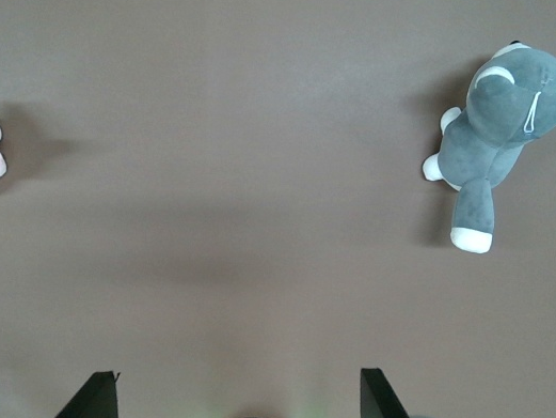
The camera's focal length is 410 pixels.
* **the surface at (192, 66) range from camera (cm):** 62.8
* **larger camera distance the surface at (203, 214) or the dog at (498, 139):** surface at (203, 214)
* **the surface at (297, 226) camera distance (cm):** 67.1
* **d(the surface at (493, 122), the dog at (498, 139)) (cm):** 2.7
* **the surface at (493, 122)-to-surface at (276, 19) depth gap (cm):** 10.2
